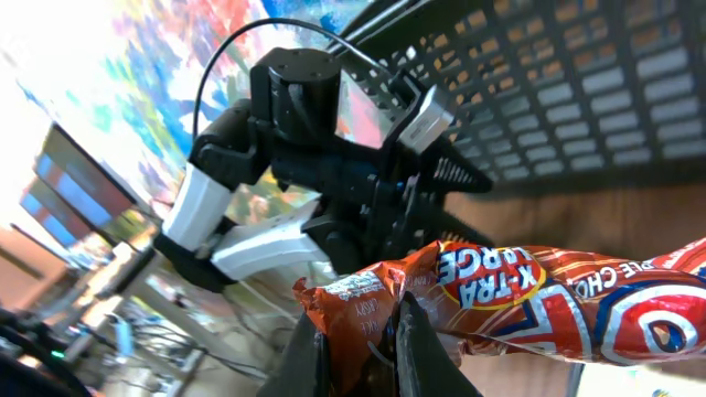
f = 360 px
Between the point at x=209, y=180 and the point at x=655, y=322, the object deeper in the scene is the point at x=209, y=180.
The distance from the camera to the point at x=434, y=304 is 10 centimeters.
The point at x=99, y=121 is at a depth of 148 centimeters.
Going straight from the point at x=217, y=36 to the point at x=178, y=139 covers 54 centimeters.
